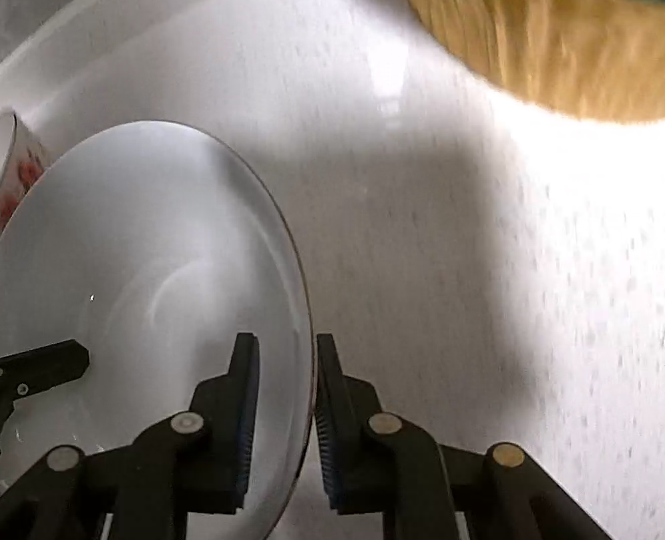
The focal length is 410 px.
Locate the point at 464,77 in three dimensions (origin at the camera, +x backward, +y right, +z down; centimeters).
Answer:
(-17.8, 6.7, -9.2)

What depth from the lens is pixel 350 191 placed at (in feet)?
0.60

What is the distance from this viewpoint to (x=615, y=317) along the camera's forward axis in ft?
0.45

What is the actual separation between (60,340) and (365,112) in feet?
0.60

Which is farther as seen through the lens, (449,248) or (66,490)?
(449,248)

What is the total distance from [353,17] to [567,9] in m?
0.15

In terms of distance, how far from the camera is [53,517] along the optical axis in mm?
44

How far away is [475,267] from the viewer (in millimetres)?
159

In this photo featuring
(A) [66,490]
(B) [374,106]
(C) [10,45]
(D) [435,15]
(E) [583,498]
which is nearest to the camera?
(A) [66,490]

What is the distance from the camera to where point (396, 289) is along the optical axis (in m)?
0.17

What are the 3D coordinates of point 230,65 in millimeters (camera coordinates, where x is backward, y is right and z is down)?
(-225, -62, -128)

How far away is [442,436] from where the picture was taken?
147 mm

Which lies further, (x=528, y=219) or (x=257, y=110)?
(x=257, y=110)

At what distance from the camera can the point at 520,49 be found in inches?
4.60

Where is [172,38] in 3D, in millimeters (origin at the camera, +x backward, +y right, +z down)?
(-252, -116, -174)

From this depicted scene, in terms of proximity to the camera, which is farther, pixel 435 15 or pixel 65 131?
pixel 65 131

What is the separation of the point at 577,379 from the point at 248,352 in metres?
0.13

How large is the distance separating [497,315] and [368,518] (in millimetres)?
97

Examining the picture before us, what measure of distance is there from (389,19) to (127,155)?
16.2cm

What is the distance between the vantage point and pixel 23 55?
241 mm

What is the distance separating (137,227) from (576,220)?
0.19 meters

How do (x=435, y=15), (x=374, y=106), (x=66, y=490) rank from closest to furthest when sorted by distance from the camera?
(x=66, y=490)
(x=435, y=15)
(x=374, y=106)

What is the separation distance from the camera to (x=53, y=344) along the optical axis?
0.15 metres
